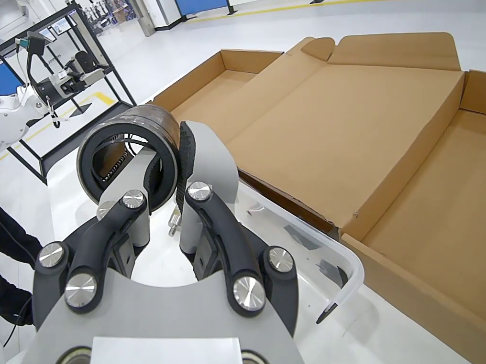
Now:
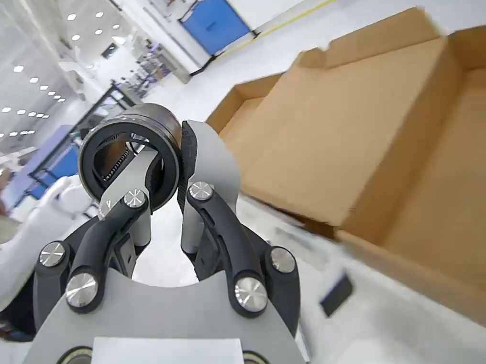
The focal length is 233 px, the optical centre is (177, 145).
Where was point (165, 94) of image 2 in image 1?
[121, 41]
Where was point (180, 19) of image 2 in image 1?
out of view
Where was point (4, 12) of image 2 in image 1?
out of view
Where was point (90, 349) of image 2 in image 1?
on the gripper
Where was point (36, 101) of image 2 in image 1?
out of view
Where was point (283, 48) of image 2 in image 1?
[256, 35]
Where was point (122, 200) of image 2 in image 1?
on the gripper
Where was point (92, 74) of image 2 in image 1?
out of view
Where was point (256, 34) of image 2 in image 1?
[232, 11]
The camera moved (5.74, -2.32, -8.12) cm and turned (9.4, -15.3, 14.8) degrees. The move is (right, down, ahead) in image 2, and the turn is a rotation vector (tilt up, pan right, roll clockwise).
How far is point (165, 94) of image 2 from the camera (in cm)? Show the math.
In image 1: (121, 41)
Lens distortion: small
Without the rotation = (121, 41) rotated by (-9.4, 15.3, -14.8) degrees = (167, 95)
Parallax in x = 167 - 165 = 2 px, too small to triangulate
Depth by eye ≈ 503.2 cm
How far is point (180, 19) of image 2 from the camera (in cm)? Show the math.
In image 1: out of view, so can't triangulate
Depth by eye ≈ 430.9 cm
